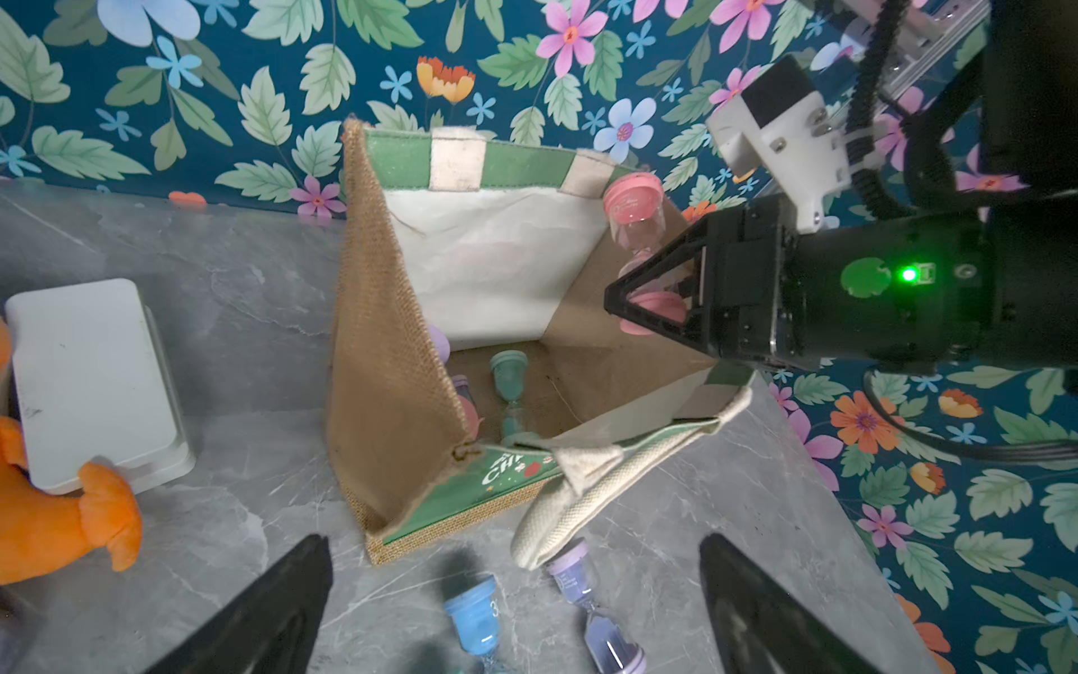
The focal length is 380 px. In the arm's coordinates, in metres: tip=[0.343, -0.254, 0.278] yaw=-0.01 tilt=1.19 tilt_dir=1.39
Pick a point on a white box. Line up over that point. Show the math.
White box: at (94, 379)
Where the gripper would land: (385, 627)
Error right in the image ~ -0.220 m
Error up in the image ~ 0.117 m
Image right, in the arm's axes = (cos(yaw), sin(yaw)) = (cos(-0.01), sin(-0.01)) = (1.000, -0.010)
Image up, in the arm's axes = (-sin(yaw), cos(yaw)) = (0.010, 1.000)
Move = error right * image right + error up * image up = -0.220 * (1.000, -0.010) + 0.117 * (0.010, 1.000) = (-0.219, 0.119) m
Target = tip + move = (0.343, -0.254) + (-0.219, 0.119) = (0.124, -0.135) m
Length of the move = sqrt((-0.219)**2 + 0.119**2) = 0.249 m
Lined up before moving (within 0.02 m)? 0.249 >= 0.02, so no
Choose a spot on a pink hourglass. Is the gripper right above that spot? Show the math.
Pink hourglass: at (635, 225)
Where the gripper would land: (385, 627)
Error right in the image ~ 0.101 m
Error up in the image ~ 0.213 m
Image right, in the arm's axes = (cos(yaw), sin(yaw)) = (cos(-0.01), sin(-0.01)) = (1.000, -0.010)
Image up, in the arm's axes = (-sin(yaw), cos(yaw)) = (0.010, 1.000)
Move = error right * image right + error up * image up = 0.101 * (1.000, -0.010) + 0.213 * (0.010, 1.000) = (0.103, 0.212) m
Target = tip + move = (0.343, -0.254) + (0.103, 0.212) = (0.446, -0.042) m
Length of the move = sqrt(0.103**2 + 0.212**2) = 0.236 m
Lined up (within 0.02 m)? 0.236 >= 0.02, so no
